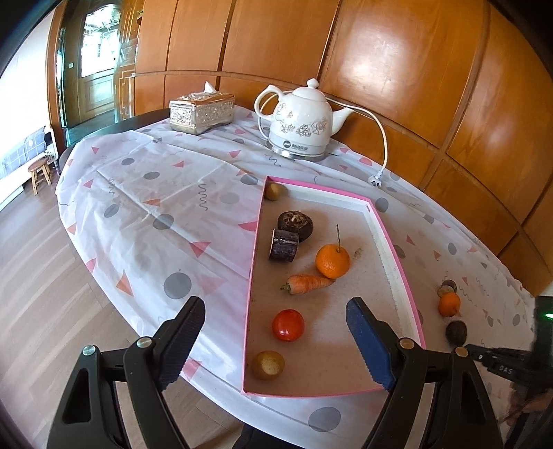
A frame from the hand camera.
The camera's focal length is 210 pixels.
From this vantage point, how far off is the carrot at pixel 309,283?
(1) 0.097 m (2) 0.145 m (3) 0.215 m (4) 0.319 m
(3)
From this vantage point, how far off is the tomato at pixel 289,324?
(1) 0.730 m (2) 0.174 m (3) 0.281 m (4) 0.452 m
(2)
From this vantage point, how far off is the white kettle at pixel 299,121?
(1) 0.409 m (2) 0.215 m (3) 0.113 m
(1)
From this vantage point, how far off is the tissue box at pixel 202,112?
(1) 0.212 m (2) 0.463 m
(2)
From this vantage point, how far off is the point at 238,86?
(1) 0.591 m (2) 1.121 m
(1)
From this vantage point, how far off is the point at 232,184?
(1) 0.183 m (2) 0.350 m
(2)
